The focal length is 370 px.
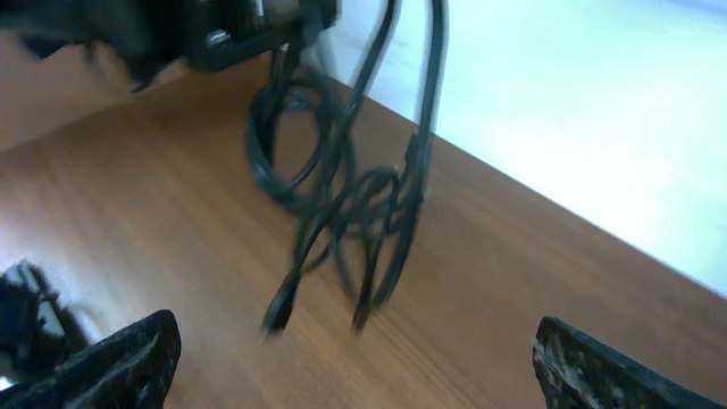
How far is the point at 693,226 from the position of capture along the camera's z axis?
0.557 meters

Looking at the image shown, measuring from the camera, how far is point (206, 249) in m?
0.637

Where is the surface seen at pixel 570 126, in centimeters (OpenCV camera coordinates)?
(34.6, -12.5, 60.4)

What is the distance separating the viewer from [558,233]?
0.659m

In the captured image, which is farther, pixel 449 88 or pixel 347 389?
pixel 449 88

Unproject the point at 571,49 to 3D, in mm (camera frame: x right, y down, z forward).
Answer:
(311, -226, 539)

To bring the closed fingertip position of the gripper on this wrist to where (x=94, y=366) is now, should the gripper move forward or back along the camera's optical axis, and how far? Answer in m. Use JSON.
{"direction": "back", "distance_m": 0.028}

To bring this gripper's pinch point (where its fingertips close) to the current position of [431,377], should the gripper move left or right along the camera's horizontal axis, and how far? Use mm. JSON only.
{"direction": "right", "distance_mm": 96}

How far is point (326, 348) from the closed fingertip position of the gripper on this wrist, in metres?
0.470

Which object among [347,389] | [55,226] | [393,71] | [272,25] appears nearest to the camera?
[272,25]

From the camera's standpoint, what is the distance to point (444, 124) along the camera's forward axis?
31.53 inches

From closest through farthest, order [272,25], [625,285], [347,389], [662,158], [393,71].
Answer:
[272,25] < [347,389] < [662,158] < [625,285] < [393,71]

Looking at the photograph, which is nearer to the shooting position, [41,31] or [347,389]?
[41,31]

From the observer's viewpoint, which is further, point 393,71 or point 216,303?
point 393,71

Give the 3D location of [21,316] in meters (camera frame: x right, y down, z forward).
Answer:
(-0.386, 0.129, 0.416)

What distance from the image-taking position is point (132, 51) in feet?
0.596

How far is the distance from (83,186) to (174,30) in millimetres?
711

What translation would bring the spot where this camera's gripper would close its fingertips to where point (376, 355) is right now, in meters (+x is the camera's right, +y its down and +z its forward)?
(0.023, 0.181, 0.428)

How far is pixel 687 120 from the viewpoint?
488 millimetres

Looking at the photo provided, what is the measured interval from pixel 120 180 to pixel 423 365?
2.220 feet

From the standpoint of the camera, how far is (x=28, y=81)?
761 mm

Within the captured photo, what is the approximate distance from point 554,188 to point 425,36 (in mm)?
379

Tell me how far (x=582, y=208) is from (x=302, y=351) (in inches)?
21.73

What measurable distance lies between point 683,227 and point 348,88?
2.428ft

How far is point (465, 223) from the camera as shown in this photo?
675 millimetres

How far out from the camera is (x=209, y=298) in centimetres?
57.9

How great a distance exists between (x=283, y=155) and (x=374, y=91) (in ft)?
0.928
